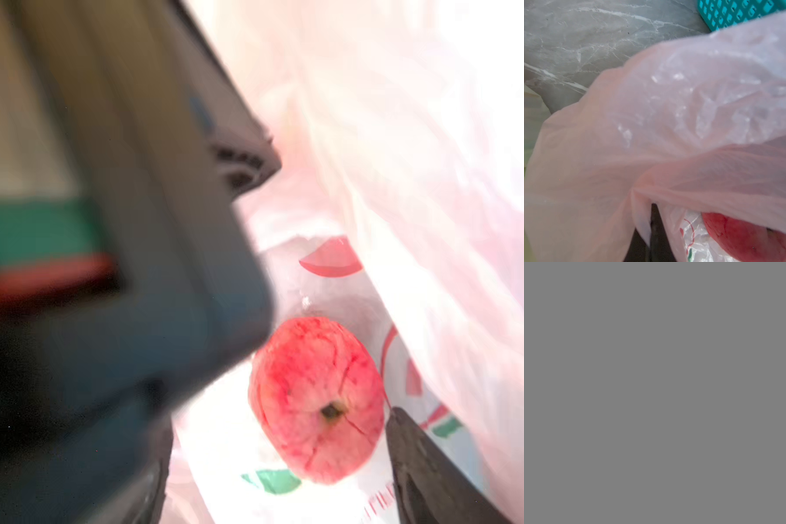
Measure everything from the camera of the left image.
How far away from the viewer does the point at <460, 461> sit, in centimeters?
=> about 13.4 cm
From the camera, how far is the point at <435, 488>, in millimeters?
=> about 65 mm
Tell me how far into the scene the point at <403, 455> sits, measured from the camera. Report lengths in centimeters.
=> about 8.1 cm
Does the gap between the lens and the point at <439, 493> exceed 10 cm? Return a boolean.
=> false
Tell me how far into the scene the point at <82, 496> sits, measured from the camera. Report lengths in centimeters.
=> about 4.0 cm
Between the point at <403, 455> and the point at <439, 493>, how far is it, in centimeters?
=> about 1.8 cm
